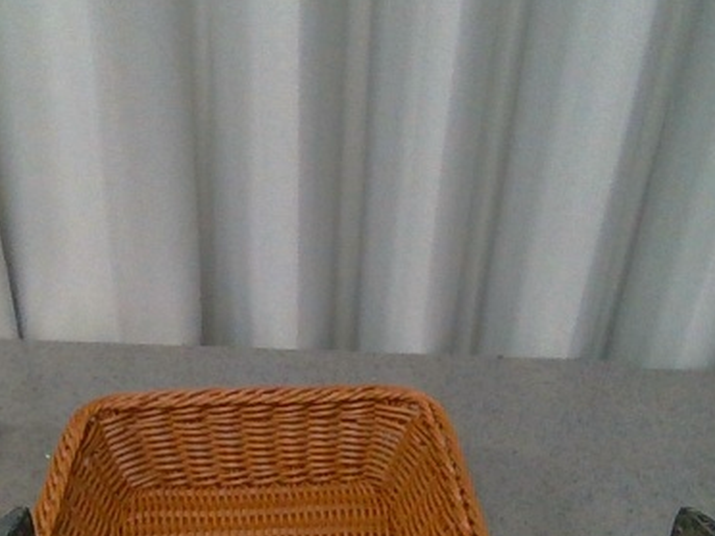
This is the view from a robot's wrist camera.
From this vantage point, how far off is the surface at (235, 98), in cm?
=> 61.7 cm
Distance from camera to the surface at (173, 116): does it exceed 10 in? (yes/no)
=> Yes
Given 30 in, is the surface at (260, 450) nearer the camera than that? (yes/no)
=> Yes
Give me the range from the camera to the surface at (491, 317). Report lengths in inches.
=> 28.5 in
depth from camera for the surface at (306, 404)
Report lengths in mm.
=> 495 mm
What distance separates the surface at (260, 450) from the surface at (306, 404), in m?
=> 0.044 m
